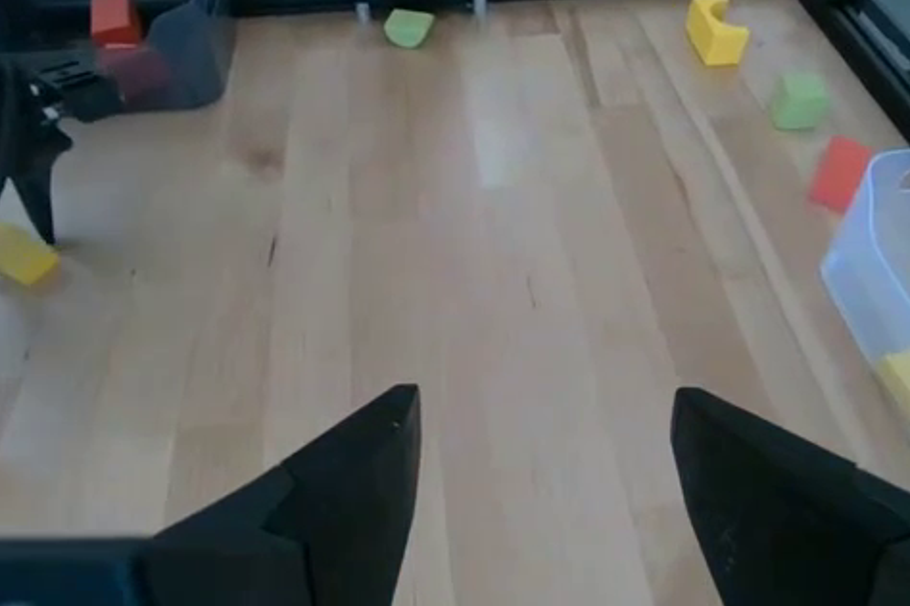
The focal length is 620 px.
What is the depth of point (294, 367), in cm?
36.2
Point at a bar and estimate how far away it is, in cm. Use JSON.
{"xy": [18, 256], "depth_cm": 38.6}
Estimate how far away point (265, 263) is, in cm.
40.7
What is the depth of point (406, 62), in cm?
53.8
